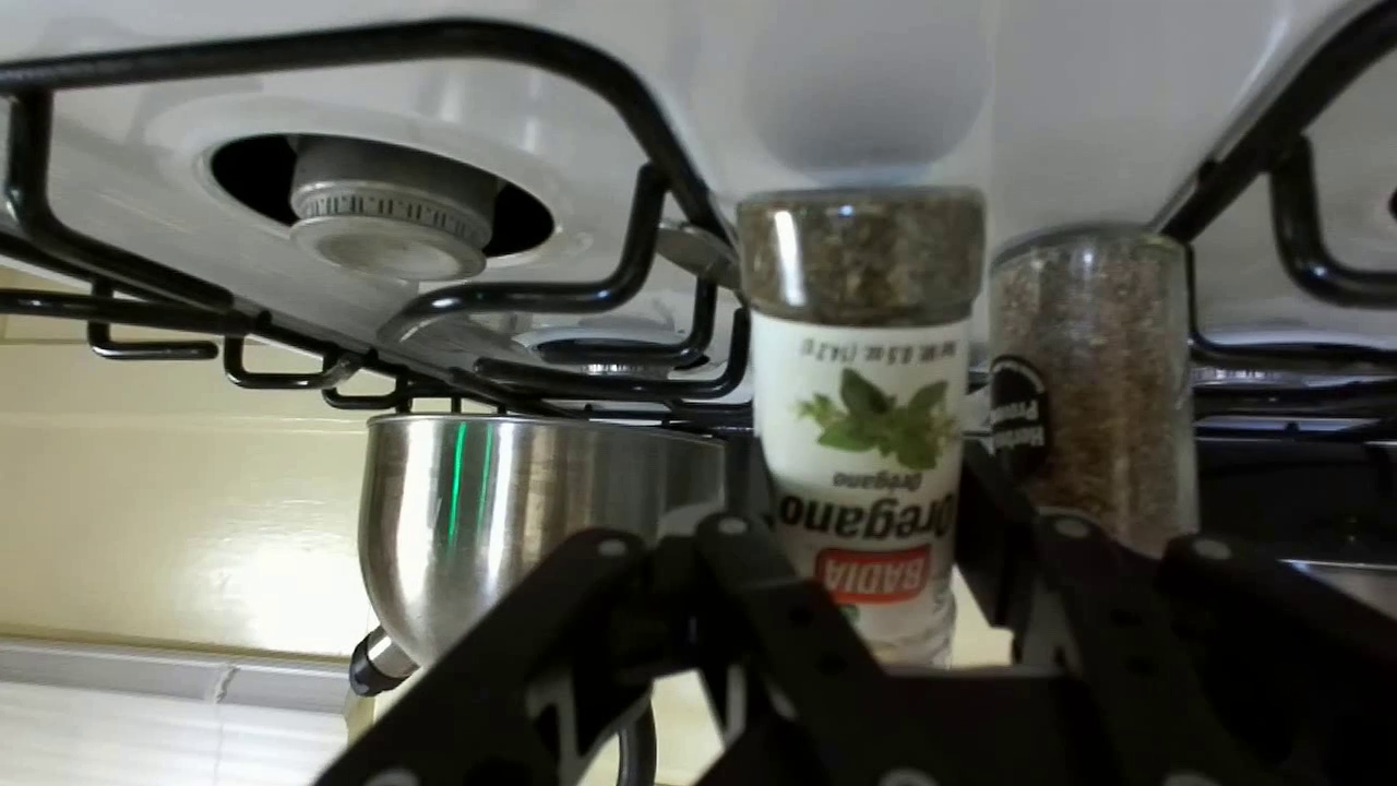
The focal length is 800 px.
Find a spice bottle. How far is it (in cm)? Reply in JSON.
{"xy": [866, 254], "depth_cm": 12.6}
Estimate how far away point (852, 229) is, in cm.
12.5
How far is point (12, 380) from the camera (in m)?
1.162
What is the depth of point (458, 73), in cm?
16.5
